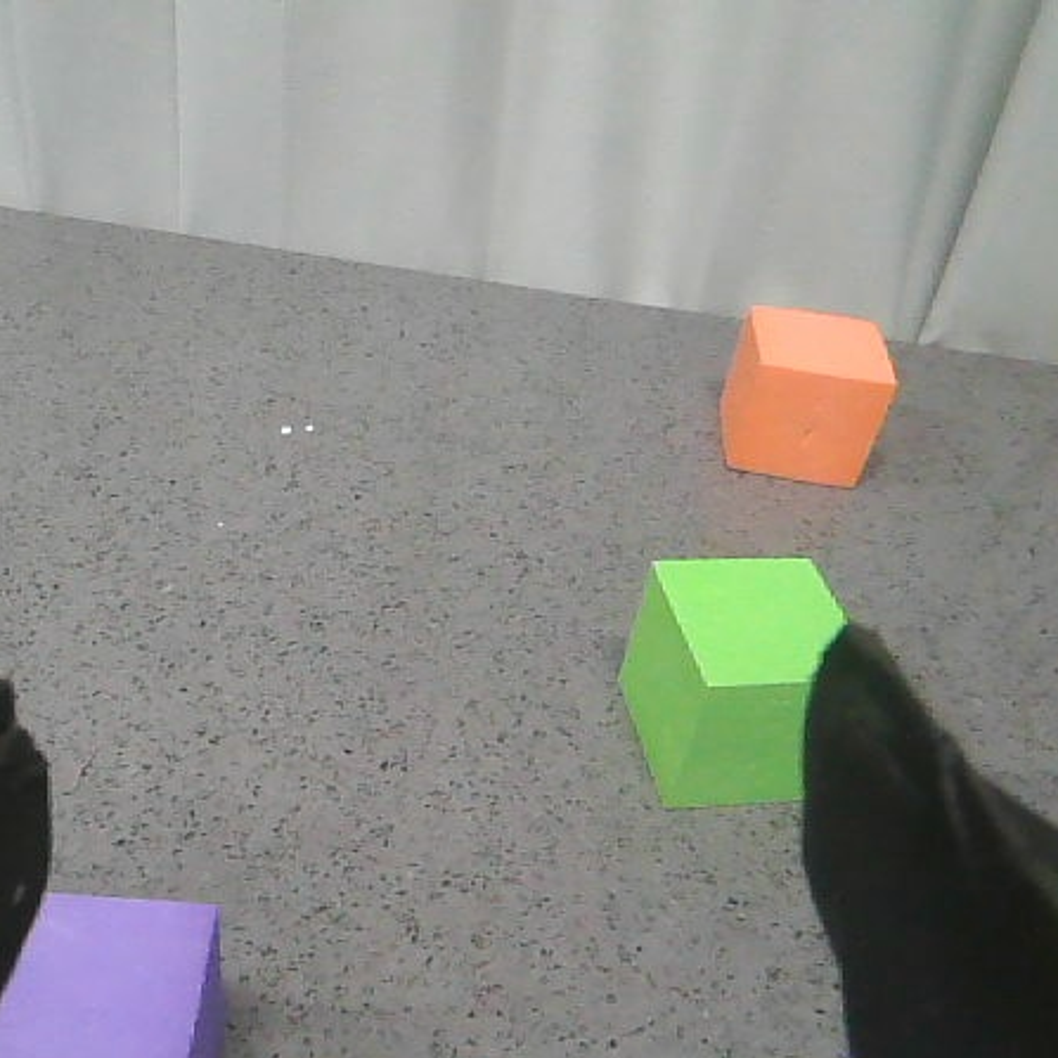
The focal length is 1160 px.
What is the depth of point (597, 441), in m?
0.576
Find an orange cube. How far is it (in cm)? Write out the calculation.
Pixel: (813, 384)
Edges: (795, 479), (822, 313)
Apparent size = √((822 − 795)² + (479 − 313)²) = 168 px
True size ≈ 8.2 cm
Distance from the camera = focal length × true size / apparent size = 1160 × 8.2 / 168 = 56.6 cm
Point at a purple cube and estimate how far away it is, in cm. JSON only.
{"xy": [102, 1035], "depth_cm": 26.2}
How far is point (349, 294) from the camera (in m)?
0.666
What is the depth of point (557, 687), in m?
0.442
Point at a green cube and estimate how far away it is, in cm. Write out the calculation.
Pixel: (732, 633)
Edges: (732, 559), (732, 803)
Apparent size = 803 − 559 = 244 px
True size ≈ 8.4 cm
Distance from the camera = focal length × true size / apparent size = 1160 × 8.4 / 244 = 39.9 cm
